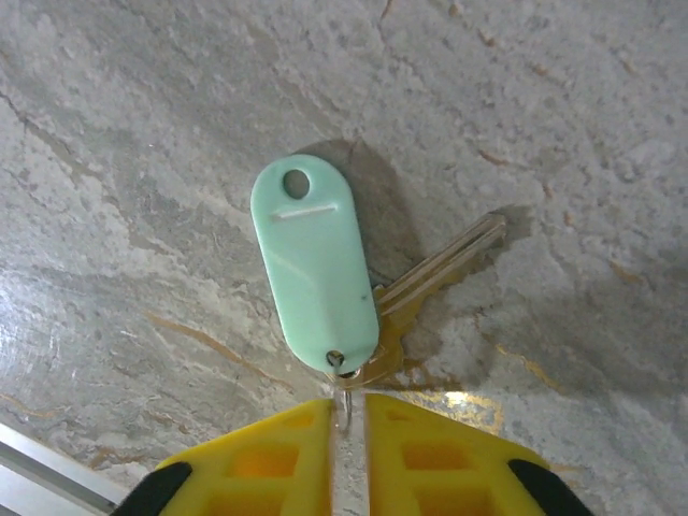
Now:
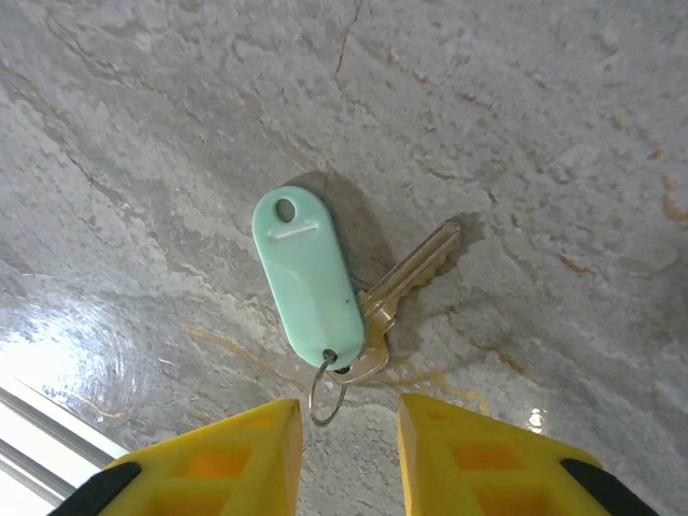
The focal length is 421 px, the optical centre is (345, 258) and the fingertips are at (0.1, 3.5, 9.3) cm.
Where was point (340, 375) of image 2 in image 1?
[345, 379]
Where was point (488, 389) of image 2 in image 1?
[506, 397]
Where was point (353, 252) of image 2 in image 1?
[373, 240]
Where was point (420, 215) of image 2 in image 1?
[461, 203]
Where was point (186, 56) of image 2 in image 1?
out of view
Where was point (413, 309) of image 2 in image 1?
[436, 309]
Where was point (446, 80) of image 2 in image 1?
[517, 45]
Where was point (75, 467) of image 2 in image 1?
out of view
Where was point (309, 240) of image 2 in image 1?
[323, 222]
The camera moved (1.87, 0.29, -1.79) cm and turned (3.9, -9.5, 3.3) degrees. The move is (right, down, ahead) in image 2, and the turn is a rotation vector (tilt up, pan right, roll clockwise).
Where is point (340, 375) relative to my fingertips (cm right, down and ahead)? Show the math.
In image 1: (345, 379)
Lens distortion: small
Corrected for the turn = (345, 379) rotated by (-3.9, 9.5, -3.3) degrees = (424, 411)
Shift in x = 424 - 340 = 84 px
Pixels from centre = 424 - 345 = 79 px
Depth = (focal length * move right - pixels from centre * move ahead) / shift = (421 * 1.87 - 79 * (-1.79)) / 84 = (787.27 - (-141.41)) / 84 = 928.68 / 84 = 11.1 cm
Right of the camera = (x - centre x) * depth / focal length = (340 - 345) * 11.1 / 421 = -0.1 cm
Down from the camera = (y - centre y) * depth / focal length = (375 - 258) * 11.1 / 421 = 3.1 cm
Offset = (right, down, depth) - fingertips = (-0.1, 3.1, 11.1) - (0.1, 3.5, 9.3) = (-0.2, -0.4, 1.8) cm
Between the fingers? no
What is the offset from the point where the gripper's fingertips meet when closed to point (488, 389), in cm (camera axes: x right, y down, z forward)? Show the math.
In image 1: (506, 397)
Lens distortion: small
Corrected for the turn = (506, 397) rotated by (-3.9, 9.5, -3.3) degrees = (608, 430)
Shift in x = 608 - 488 = 120 px
Pixels from centre = 608 - 345 = 263 px
Depth = (focal length * move right - pixels from centre * move ahead) / shift = (421 * 1.87 - 263 * (-1.79)) / 120 = (787.27 - (-470.77)) / 120 = 1258.04 / 120 = 10.5 cm
Right of the camera = (x - centre x) * depth / focal length = (488 - 345) * 10.5 / 421 = 3.6 cm
Down from the camera = (y - centre y) * depth / focal length = (389 - 258) * 10.5 / 421 = 3.3 cm
Offset = (right, down, depth) - fingertips = (3.6, 3.3, 10.5) - (0.1, 3.5, 9.3) = (3.5, -0.2, 1.2) cm
Between the fingers? maybe
